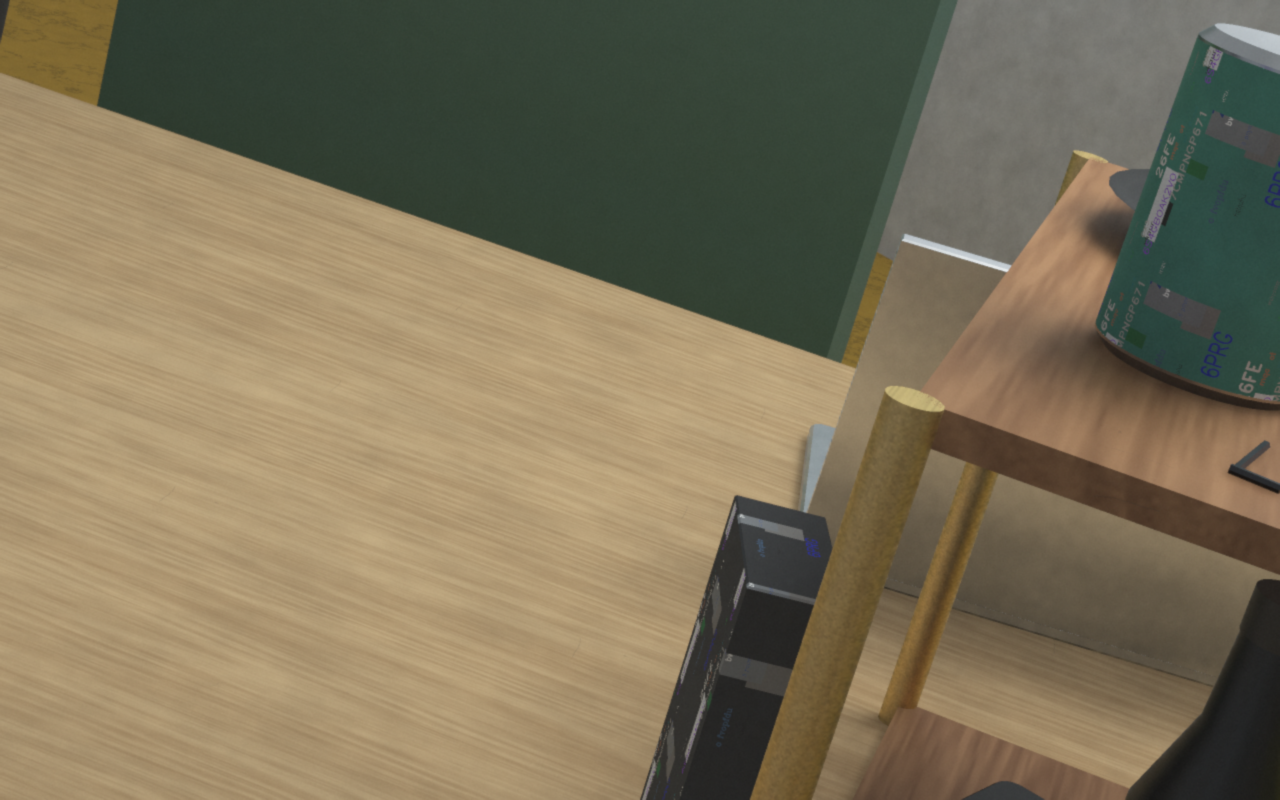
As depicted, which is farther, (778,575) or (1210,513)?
(778,575)

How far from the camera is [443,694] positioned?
108.7 centimetres

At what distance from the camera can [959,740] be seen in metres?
1.167

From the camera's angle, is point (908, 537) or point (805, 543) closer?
point (805, 543)

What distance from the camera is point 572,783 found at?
1.040m

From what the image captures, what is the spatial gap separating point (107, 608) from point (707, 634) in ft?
1.101

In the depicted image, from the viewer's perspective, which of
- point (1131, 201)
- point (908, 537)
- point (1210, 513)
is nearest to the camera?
point (1210, 513)

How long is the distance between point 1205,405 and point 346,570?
579 millimetres

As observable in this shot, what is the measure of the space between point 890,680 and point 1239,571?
0.842ft

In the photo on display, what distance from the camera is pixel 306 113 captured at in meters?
2.206

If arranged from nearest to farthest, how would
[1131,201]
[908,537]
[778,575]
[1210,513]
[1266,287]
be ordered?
1. [1210,513]
2. [1266,287]
3. [778,575]
4. [1131,201]
5. [908,537]

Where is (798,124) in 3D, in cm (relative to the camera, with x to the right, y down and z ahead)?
(14.6, -25.3, 208.5)

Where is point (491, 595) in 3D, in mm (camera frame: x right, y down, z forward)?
(-79, 104, 1207)

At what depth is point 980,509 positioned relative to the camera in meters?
1.150

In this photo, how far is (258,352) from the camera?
1455 millimetres

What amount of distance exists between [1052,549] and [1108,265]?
0.481 meters

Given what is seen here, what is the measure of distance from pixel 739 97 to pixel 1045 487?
4.880 ft

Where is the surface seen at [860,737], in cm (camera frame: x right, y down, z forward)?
(11.4, 17.4, 116.8)

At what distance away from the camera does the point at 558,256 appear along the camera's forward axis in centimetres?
217.7

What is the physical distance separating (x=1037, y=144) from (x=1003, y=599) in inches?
147.71

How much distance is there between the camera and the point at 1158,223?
2.394 feet

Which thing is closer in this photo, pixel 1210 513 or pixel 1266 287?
pixel 1210 513

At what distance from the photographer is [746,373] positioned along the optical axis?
1.697 m
